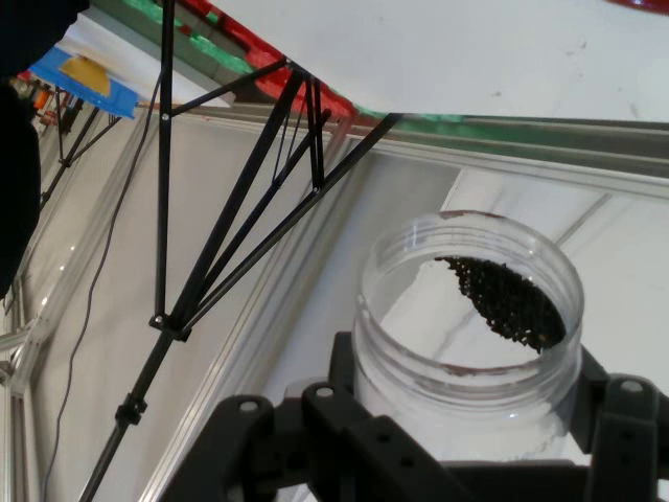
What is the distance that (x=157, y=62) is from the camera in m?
1.245

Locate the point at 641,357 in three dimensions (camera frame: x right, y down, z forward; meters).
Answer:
(0.298, 0.101, 0.619)

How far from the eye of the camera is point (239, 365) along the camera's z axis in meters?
1.160

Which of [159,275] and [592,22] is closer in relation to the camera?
[592,22]

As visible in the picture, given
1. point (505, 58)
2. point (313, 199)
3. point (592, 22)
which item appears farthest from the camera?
point (313, 199)

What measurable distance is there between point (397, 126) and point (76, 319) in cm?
183.7

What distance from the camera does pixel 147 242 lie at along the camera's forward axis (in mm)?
2111

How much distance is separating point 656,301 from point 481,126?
0.327 metres

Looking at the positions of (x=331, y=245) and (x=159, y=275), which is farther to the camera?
(x=331, y=245)

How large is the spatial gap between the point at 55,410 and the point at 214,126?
1.109 meters

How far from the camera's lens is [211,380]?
117.5cm

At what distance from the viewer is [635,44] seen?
0.387 meters

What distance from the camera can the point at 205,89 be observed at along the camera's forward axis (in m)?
1.268

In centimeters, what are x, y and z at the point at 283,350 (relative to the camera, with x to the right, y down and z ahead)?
(-8.9, 17.6, 113.5)

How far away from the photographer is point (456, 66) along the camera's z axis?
54.6 cm

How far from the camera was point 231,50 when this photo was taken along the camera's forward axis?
1049 millimetres

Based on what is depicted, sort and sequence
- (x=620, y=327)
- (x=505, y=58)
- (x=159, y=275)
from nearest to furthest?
(x=505, y=58) → (x=620, y=327) → (x=159, y=275)

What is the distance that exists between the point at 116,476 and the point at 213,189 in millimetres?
789

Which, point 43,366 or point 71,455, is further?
point 43,366

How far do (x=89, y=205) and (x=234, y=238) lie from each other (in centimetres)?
197.2

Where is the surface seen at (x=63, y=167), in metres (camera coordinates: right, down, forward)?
(-1.363, -0.430, 3.215)

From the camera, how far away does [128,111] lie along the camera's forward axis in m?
2.044

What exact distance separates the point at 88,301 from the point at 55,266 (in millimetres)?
594
